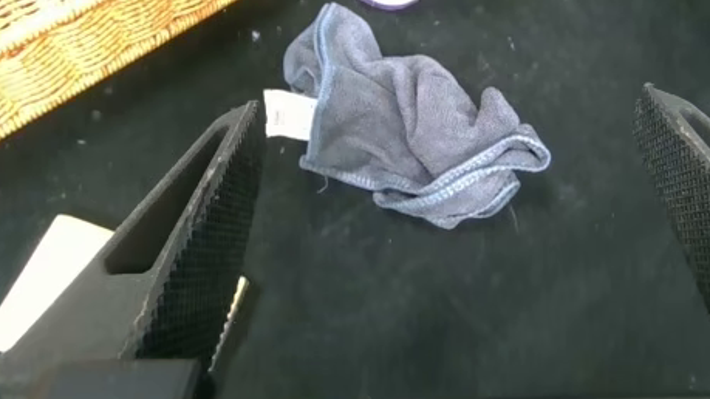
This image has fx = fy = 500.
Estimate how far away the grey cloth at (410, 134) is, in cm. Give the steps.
Actual span ≈ 15.5 cm
Opposite edges: (283, 66), (516, 192)
Span in the image = √((516 - 283)² + (192 - 66)²) = 265 px
Depth = focal length × actual span / span in the image = 500 × 15.5 / 265 = 29.2 cm
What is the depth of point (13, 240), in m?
0.249
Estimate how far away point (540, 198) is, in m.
0.319
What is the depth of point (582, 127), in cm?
34.9
